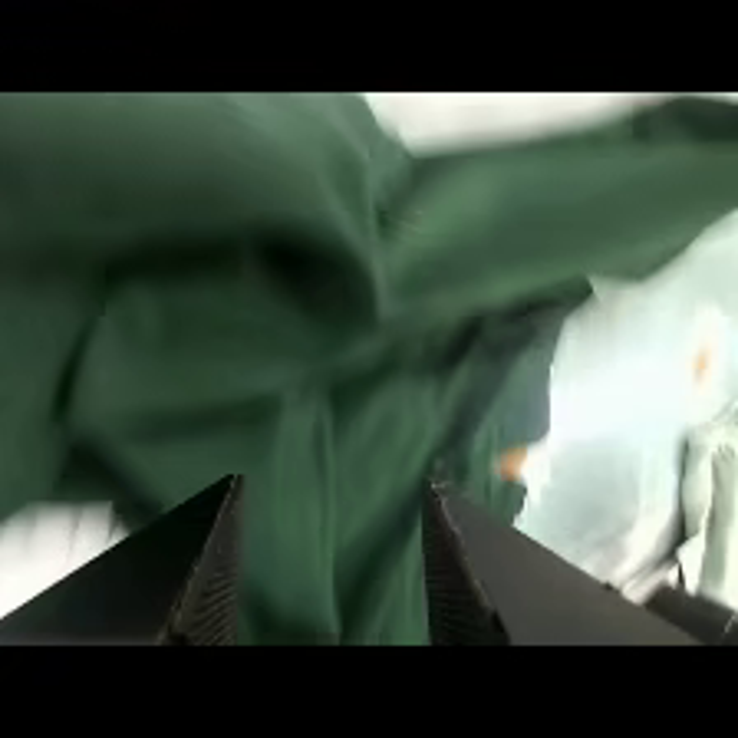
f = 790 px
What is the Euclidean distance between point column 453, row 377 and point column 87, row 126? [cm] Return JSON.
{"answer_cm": 25}
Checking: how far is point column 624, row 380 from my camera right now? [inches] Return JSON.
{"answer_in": 24}
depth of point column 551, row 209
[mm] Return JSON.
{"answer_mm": 465}
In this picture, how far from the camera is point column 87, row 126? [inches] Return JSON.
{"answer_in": 10}
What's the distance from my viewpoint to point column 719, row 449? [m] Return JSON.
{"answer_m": 0.75}
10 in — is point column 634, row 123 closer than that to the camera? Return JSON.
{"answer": false}
